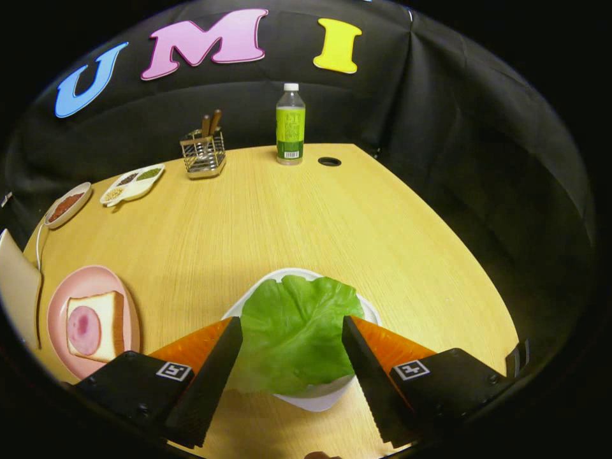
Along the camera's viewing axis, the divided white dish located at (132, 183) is 363 millimeters out.
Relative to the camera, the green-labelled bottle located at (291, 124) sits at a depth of 383 millimeters.
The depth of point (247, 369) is 129 millimeters.
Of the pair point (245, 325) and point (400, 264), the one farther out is point (400, 264).
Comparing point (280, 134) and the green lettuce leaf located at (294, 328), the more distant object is point (280, 134).
